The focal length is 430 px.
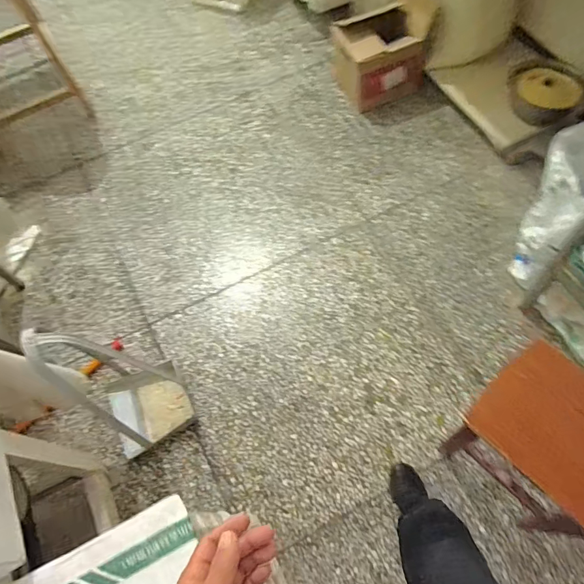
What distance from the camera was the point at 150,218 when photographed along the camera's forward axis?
6.129 feet

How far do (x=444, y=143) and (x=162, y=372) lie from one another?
4.766 ft

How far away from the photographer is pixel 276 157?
195.2 centimetres

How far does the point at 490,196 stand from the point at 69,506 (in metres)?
1.832

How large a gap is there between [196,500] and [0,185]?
5.102ft

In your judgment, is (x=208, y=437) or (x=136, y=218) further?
(x=136, y=218)

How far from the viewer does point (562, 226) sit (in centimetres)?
120.7

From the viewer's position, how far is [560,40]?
176.6 cm

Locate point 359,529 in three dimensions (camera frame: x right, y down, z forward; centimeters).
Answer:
(20.0, 70.2, 116.5)

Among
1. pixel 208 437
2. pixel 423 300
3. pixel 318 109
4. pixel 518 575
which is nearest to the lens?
pixel 518 575

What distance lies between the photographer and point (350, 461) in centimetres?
126.4

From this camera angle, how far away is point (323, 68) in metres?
2.216

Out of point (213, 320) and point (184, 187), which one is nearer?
point (213, 320)

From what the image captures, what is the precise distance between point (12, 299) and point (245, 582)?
1689mm

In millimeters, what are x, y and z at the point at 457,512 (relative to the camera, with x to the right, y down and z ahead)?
(494, 657, 1151)

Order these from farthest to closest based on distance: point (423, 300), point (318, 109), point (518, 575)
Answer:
point (318, 109)
point (423, 300)
point (518, 575)

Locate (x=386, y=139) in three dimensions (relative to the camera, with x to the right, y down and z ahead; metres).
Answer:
(0.442, -0.669, 2.009)

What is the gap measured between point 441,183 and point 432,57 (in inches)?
20.02

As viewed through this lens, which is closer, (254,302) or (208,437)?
(208,437)

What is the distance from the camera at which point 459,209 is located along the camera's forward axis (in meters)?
1.696

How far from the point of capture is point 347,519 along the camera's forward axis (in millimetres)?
1184

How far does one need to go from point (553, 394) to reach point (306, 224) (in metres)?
1.138

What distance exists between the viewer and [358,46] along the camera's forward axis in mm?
1848
